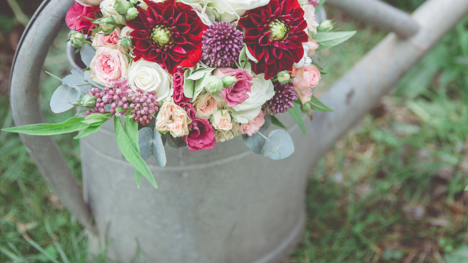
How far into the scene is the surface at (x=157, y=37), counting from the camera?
50.2cm

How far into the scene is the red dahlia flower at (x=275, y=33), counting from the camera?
51.1cm

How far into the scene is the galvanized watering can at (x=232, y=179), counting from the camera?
67.3cm

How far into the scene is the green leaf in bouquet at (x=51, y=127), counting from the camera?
51.5cm

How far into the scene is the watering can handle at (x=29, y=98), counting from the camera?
59.7cm

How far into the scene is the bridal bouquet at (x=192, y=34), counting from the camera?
51.3cm

